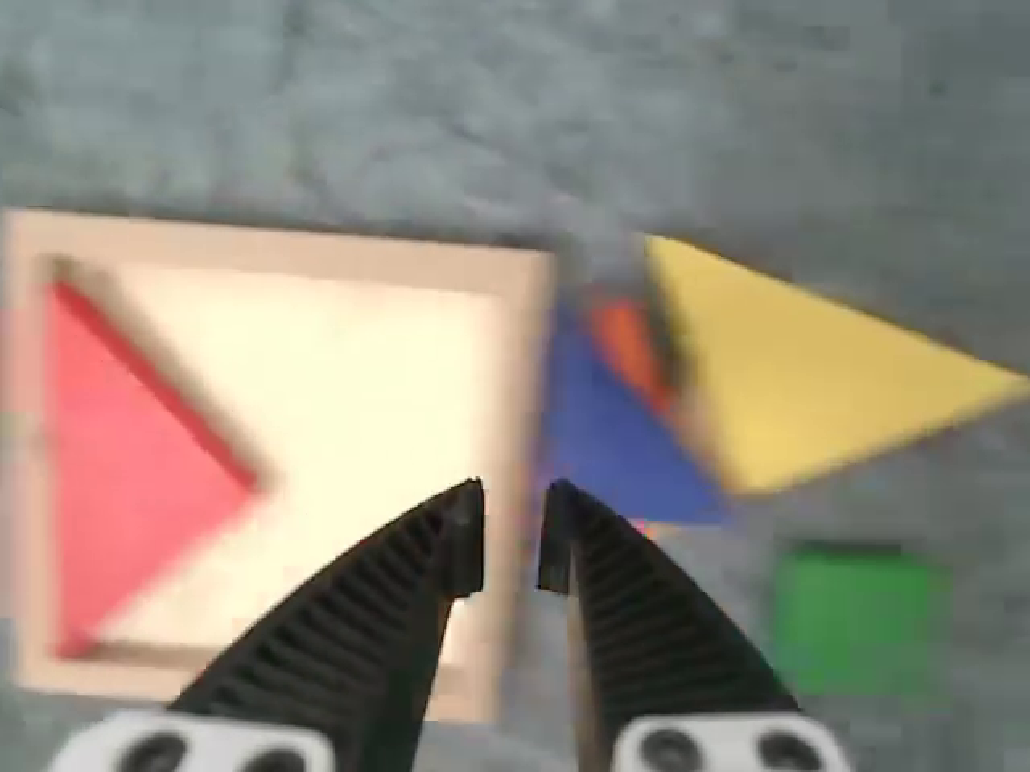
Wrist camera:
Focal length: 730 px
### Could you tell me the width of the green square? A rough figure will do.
5 cm.

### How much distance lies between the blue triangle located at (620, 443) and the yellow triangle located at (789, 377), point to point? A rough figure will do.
4 cm.

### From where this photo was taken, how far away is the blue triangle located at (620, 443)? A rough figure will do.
18 cm.

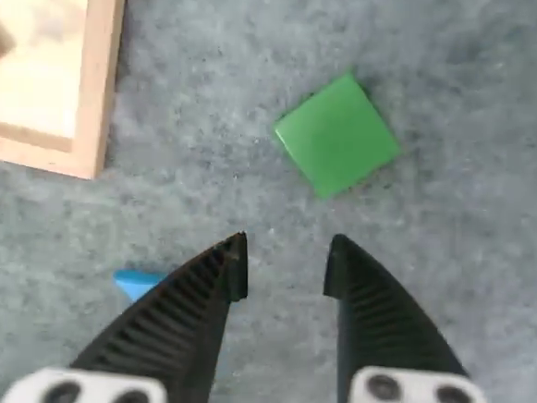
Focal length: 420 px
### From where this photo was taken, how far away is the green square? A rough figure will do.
15 cm.

